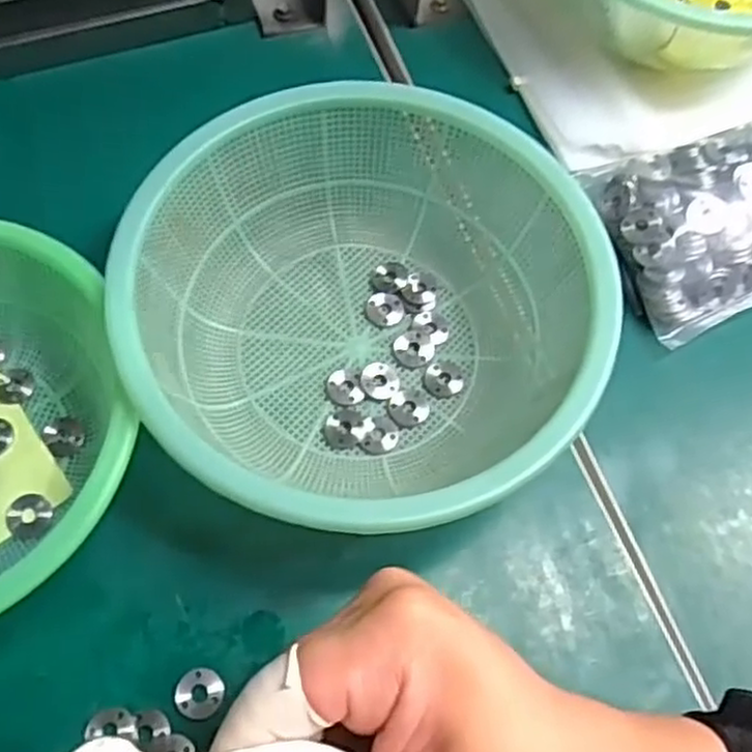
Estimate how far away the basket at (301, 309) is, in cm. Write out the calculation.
Edges: (103, 306), (623, 306)
Real span ≈ 21.2 cm
Span in the image = 623 - 103 = 520 px
Focal length ≈ 770 px
Depth = focal length · real span / span in the image = 770 · 21.2 / 520 = 31.4 cm
